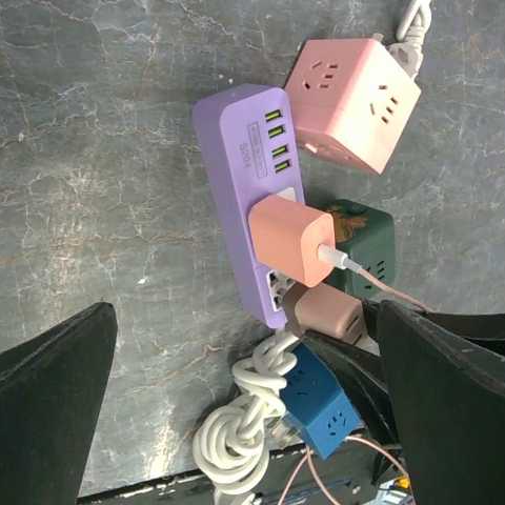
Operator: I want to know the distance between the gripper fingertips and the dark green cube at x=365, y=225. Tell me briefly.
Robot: 18.6 centimeters.
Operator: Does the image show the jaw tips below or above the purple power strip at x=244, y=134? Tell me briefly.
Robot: In the image, the jaw tips are below the purple power strip at x=244, y=134.
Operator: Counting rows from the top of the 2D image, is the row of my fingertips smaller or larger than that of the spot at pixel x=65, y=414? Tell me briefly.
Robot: The row number is smaller for the fingertips.
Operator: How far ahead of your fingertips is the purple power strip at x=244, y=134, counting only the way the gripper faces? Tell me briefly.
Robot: Something like 13.1 centimeters.
